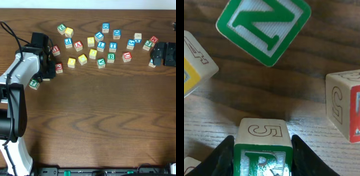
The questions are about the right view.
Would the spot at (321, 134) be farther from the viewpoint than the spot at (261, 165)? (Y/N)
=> Y
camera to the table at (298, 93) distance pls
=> around 10.5 cm
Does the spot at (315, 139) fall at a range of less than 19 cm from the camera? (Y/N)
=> Y
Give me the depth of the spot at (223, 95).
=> around 10.3 cm
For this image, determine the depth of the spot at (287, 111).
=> around 10.8 cm
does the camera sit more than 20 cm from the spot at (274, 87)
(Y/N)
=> N
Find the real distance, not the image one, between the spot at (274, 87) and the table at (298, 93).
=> around 1.6 cm
